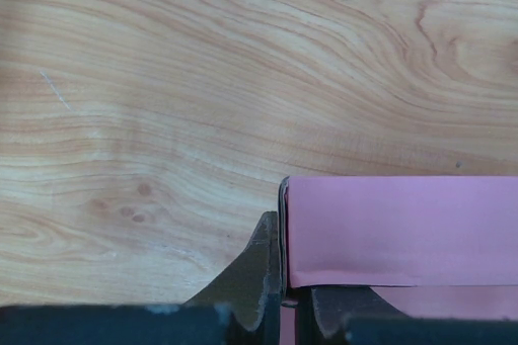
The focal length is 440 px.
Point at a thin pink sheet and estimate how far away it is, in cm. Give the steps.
Location: (382, 231)
Endpoints: (500, 177), (501, 285)
Size in the image = sqrt((501 - 500)^2 + (285 - 177)^2) = 108 px
Physical size: about 2.2 cm
Depth = focal length * physical size / size in the image = 440 * 2.2 / 108 = 9.0 cm
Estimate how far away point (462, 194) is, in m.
0.089
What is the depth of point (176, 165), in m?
0.172
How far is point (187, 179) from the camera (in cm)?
17.1
